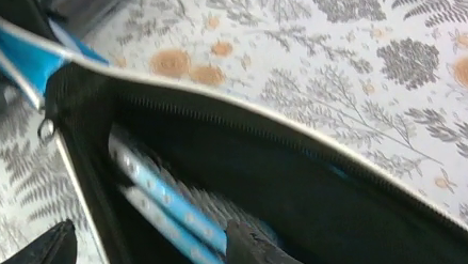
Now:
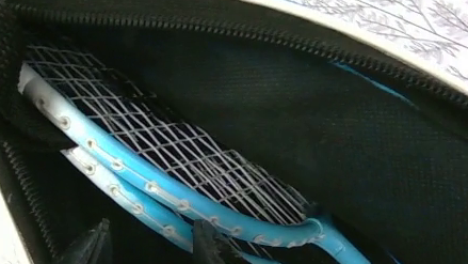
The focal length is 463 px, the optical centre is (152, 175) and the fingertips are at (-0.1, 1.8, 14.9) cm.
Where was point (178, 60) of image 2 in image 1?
[196, 139]
